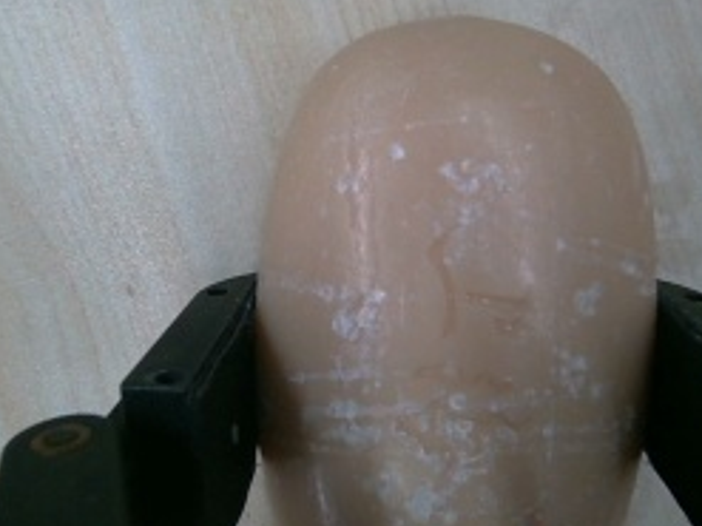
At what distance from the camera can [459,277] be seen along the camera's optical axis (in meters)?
0.071

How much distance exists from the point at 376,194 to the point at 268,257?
0.018m

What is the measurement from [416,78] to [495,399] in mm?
40

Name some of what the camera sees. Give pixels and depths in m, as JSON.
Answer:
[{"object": "soap", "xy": [459, 314], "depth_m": 0.071}]

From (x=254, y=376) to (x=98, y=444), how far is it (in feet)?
0.081

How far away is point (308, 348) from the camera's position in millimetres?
76

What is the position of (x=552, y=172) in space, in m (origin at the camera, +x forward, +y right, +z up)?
(0.072, 0.024, 0.011)

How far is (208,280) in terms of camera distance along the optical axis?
10.8 cm

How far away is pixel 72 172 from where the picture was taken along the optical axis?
108 millimetres

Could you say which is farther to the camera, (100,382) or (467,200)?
(100,382)

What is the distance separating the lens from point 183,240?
108mm

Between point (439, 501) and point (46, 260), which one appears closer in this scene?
point (439, 501)

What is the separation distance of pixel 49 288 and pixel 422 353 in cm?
7.1

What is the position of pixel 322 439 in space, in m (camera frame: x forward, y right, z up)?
(0.075, -0.003, -0.022)

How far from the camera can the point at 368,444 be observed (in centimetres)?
7.3

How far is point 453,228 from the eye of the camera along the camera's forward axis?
0.071 meters

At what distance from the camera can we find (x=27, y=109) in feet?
0.352

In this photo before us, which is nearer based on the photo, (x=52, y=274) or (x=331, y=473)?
(x=331, y=473)
